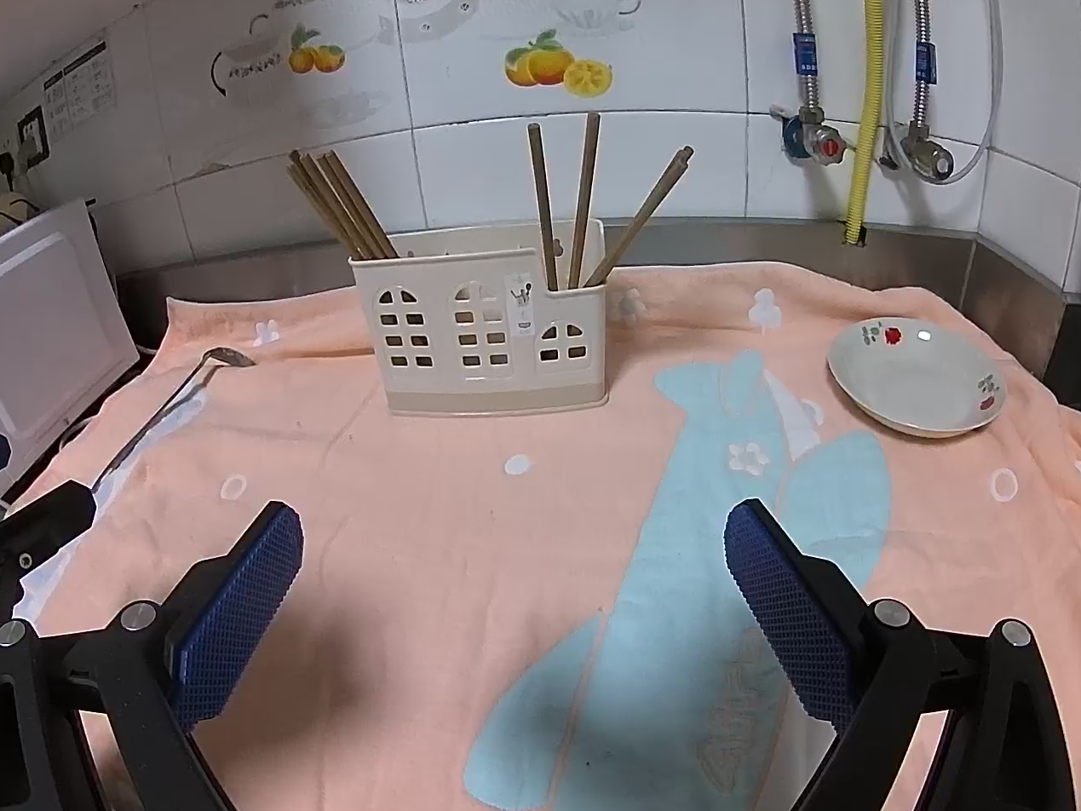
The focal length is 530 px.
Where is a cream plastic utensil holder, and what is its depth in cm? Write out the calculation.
Position in the image: (466, 327)
Edges: (370, 327), (604, 313)
Size in pixels = √((604 − 370)² + (327 − 313)²) = 234 px
Real size ≈ 18.5 cm
Depth = focal length × real size / size in pixels = 530 × 18.5 / 234 = 41.9 cm
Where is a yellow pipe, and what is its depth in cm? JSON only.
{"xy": [853, 219], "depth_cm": 44.0}
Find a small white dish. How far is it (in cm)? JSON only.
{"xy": [911, 373], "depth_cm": 38.9}
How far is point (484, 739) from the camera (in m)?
0.207
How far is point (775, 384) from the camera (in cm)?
42.9
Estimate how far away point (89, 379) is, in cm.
49.8
